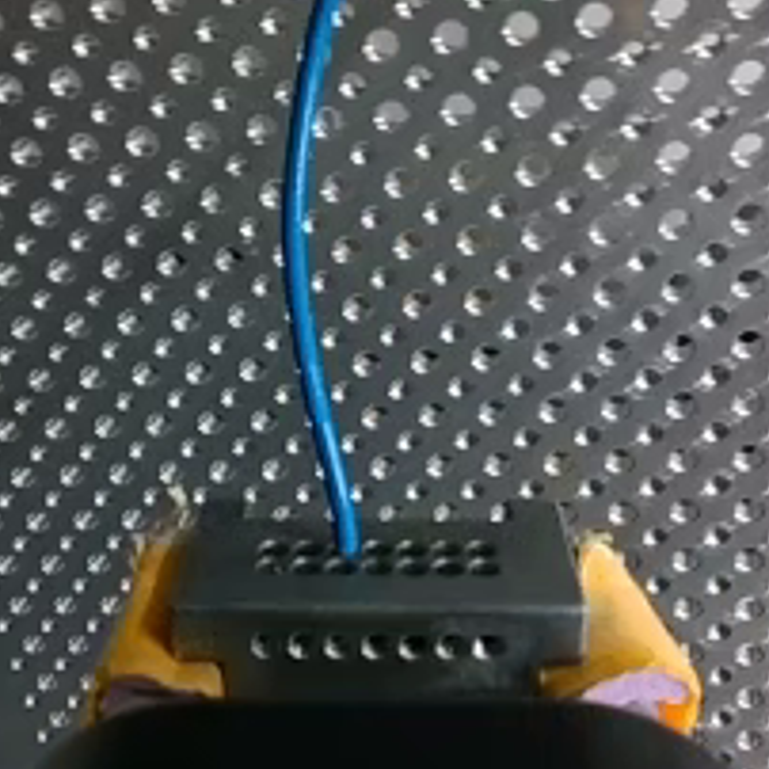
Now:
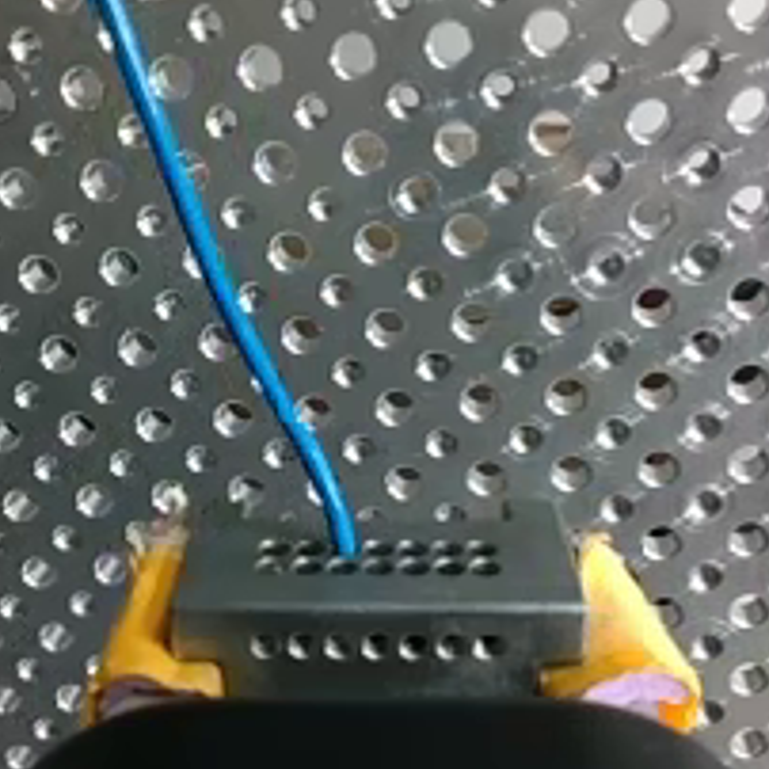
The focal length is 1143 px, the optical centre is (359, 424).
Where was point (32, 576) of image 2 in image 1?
hidden
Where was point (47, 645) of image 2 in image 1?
hidden
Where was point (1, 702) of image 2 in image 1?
hidden
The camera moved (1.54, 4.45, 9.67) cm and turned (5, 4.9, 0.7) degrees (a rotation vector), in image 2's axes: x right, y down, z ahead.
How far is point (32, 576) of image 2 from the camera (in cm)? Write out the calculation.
In image 1: hidden, so can't triangulate
Depth ≈ 30.6 cm
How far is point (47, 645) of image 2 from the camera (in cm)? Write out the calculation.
In image 1: hidden, so can't triangulate
Depth ≈ 31.4 cm
